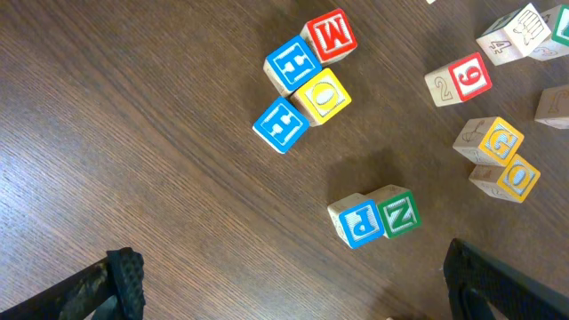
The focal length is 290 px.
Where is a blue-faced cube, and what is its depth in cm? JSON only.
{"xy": [291, 67], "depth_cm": 20.4}
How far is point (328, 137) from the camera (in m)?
0.24
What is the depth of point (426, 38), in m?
0.25
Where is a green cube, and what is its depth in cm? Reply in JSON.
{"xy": [394, 199], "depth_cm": 21.9}
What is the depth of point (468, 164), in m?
0.26
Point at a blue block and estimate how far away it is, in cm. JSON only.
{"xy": [360, 219], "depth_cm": 21.6}
